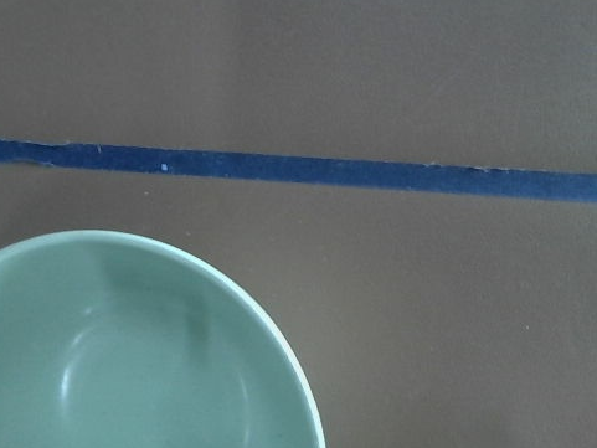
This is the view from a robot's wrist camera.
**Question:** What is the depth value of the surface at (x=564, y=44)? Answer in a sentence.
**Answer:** The depth is 20.5 cm.

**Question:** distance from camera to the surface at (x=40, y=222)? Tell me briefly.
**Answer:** Around 22.3 cm.

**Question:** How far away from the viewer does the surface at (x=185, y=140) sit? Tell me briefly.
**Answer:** 21.8 cm, roughly.

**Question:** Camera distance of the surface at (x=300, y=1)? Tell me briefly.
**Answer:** Around 21.3 cm.

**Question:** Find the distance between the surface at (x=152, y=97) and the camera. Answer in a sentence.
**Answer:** The camera is 21.9 cm from the surface at (x=152, y=97).

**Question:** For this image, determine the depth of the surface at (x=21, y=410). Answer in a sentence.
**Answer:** The surface at (x=21, y=410) sits about 20.8 cm away.

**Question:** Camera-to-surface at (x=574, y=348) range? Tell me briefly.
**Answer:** Depth: 20.7 cm.

